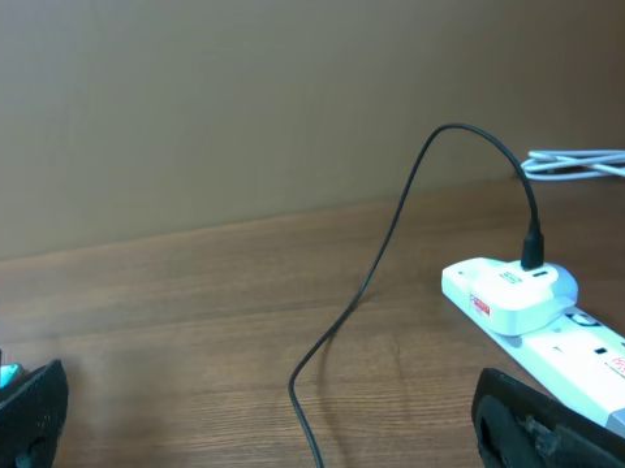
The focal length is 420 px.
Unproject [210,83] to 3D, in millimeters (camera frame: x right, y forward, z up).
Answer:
(-135, 546, 198)

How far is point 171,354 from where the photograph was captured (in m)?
0.382

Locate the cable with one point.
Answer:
(348, 312)

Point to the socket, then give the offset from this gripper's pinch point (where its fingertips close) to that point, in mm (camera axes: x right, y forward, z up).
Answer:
(563, 330), offset (183, 216, -33)

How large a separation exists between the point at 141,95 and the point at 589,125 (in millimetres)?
603

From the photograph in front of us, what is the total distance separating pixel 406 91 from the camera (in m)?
0.568

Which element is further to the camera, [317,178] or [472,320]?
[317,178]

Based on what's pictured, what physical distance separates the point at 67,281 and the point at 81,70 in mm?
282

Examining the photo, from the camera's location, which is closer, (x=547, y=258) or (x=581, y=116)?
(x=547, y=258)

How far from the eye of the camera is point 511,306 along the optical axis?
30.5 cm

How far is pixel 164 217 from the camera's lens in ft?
2.050

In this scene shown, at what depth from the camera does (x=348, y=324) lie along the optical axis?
38.6 cm

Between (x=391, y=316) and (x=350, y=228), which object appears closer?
(x=391, y=316)

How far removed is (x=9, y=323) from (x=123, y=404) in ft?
0.806

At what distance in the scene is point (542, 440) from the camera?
0.250 feet

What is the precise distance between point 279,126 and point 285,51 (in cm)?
9.6

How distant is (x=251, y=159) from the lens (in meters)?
0.593

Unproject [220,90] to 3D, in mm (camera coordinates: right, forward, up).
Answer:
(-122, 550, 191)

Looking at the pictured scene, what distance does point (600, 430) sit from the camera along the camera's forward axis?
7.0 cm
